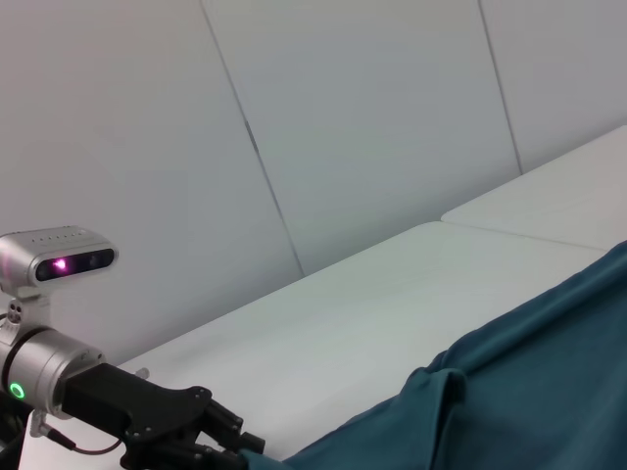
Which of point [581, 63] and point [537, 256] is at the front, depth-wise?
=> Should be point [537, 256].
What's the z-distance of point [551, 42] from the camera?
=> About 95.4 cm.
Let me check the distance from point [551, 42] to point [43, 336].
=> Around 85.8 cm, point to point.
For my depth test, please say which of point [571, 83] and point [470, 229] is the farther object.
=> Point [571, 83] lies farther out.
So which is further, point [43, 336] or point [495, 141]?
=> Point [495, 141].
